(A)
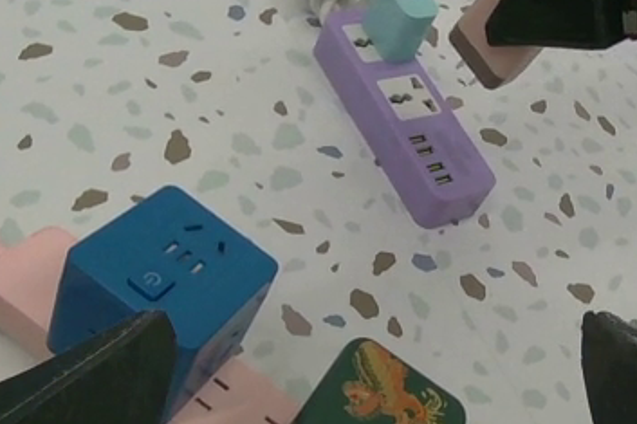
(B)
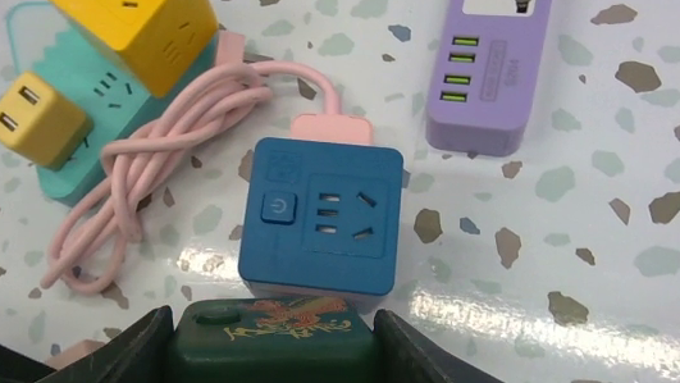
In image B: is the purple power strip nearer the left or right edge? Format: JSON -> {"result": "right"}
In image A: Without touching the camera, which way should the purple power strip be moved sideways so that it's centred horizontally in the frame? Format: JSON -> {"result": "left"}
